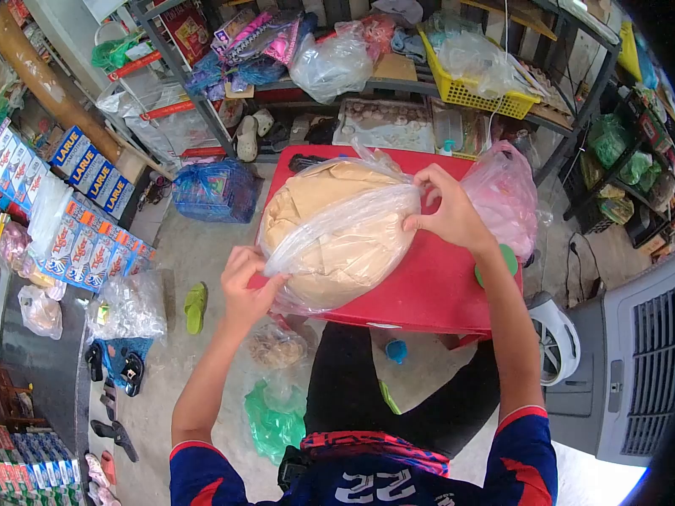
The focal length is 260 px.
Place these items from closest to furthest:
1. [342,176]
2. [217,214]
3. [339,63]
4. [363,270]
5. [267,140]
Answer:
[363,270]
[342,176]
[339,63]
[217,214]
[267,140]

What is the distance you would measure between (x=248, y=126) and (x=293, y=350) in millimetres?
1008

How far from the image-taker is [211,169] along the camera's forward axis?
93.7 cm

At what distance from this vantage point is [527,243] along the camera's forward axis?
0.481 metres

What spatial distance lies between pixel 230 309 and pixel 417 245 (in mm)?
362

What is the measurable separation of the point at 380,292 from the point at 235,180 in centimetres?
82.1

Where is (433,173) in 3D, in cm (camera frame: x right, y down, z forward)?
(14.1, -11.5, 34.9)

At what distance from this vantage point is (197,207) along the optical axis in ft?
3.197

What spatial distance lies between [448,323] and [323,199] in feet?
1.211

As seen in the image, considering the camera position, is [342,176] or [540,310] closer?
[342,176]

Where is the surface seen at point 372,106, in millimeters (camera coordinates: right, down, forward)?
(184, -690, 1084)

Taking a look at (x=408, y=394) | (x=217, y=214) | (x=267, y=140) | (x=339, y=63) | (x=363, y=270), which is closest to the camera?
(x=363, y=270)

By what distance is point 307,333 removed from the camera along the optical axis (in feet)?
3.130

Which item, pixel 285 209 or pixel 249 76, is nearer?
pixel 285 209

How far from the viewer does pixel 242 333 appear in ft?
1.206

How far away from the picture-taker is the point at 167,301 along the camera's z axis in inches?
39.78

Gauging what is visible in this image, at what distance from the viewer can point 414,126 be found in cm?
103.3

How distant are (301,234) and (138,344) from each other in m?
1.202

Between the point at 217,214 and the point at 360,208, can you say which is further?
the point at 217,214

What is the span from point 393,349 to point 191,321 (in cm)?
83.0

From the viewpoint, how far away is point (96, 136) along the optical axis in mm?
856

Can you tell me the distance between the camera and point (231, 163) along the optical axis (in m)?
0.985

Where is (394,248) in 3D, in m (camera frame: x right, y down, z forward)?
(0.079, -0.007, 0.355)
